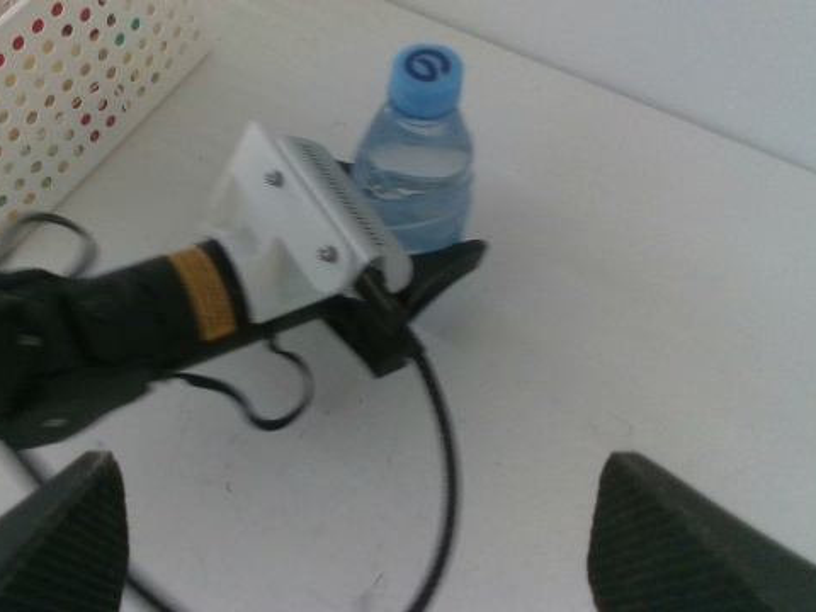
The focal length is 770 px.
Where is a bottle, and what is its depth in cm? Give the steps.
Location: (412, 164)
Opposite edges: (359, 148), (471, 148)
Size in the image = 471 - 359 = 112 px
Real size ≈ 5.2 cm
Depth = focal length · real size / size in the image = 770 · 5.2 / 112 = 35.8 cm
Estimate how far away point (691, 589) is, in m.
0.09
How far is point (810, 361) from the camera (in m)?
0.42
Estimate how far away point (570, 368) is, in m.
0.43
